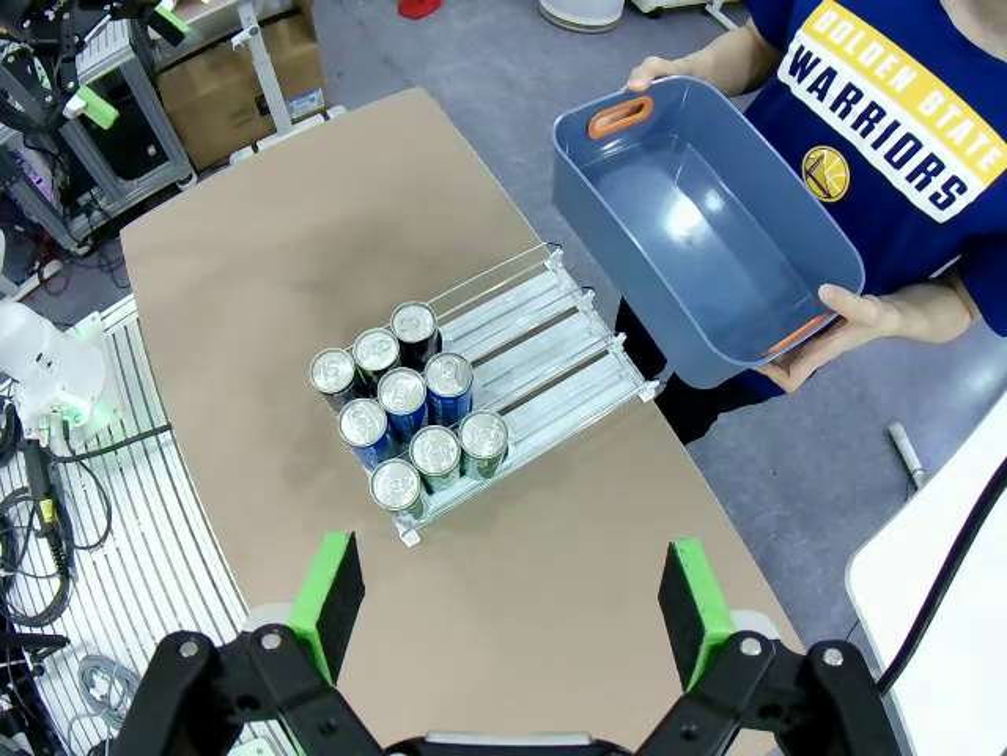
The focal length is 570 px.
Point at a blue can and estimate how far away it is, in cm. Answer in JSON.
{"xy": [449, 370], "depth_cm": 59.7}
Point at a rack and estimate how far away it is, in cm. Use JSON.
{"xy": [551, 369], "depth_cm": 75.0}
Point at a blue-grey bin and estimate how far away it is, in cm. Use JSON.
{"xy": [711, 237], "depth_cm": 55.8}
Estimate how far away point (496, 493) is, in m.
0.70
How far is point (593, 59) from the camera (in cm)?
213.3
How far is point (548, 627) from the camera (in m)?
0.65
